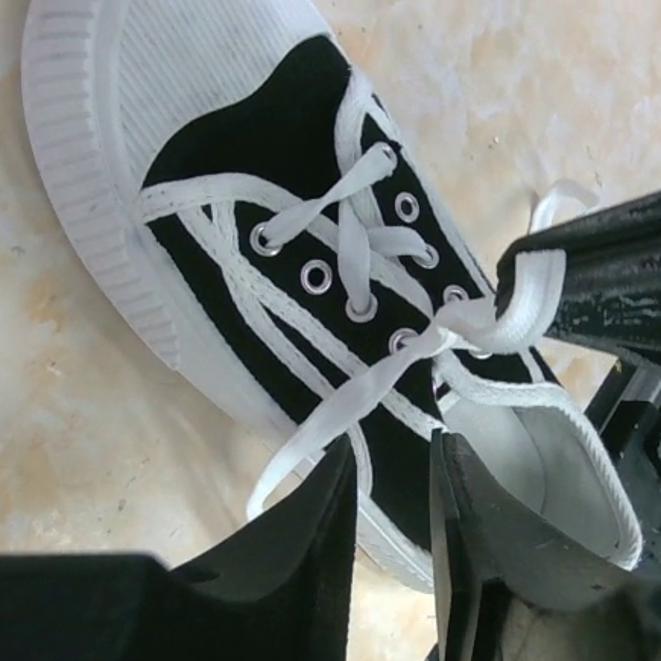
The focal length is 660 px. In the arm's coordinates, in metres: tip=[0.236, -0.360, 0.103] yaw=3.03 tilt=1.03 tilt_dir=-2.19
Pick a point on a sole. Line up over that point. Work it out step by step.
Sole: at (52, 38)
Where the gripper would land: (284, 427)
Gap right in the picture ≈ -0.061 m
Gap up in the picture ≈ 0.095 m
Picture right, in the arm's axes = (cos(yaw), sin(yaw)) = (cos(3.03), sin(3.03)) = (-0.994, 0.111)
Picture up, in the arm's axes = (-sin(yaw), cos(yaw)) = (-0.111, -0.994)
Move = gap right · picture right + gap up · picture up = -0.061 · (-0.994, 0.111) + 0.095 · (-0.111, -0.994) = (0.050, -0.101) m
Goal = tip + move = (0.236, -0.360) + (0.050, -0.101) = (0.286, -0.461) m
Distance to move = √(0.050² + (-0.101)²) = 0.113 m
Lined up before the move (within 0.02 m)? 0.113 ≥ 0.02, so no
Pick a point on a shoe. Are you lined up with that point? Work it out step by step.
Shoe: at (263, 231)
Where the gripper would land: (284, 427)
Gap right in the picture ≈ -0.015 m
Gap up in the picture ≈ 0.053 m
Picture right, in the arm's axes = (cos(yaw), sin(yaw)) = (cos(3.03), sin(3.03)) = (-0.994, 0.111)
Picture up, in the arm's axes = (-sin(yaw), cos(yaw)) = (-0.111, -0.994)
Move = gap right · picture right + gap up · picture up = -0.015 · (-0.994, 0.111) + 0.053 · (-0.111, -0.994) = (0.009, -0.054) m
Goal = tip + move = (0.236, -0.360) + (0.009, -0.054) = (0.245, -0.414) m
Distance to move = √(0.009² + (-0.054)²) = 0.055 m
Lined up (within 0.02 m)? 0.055 ≥ 0.02, so no
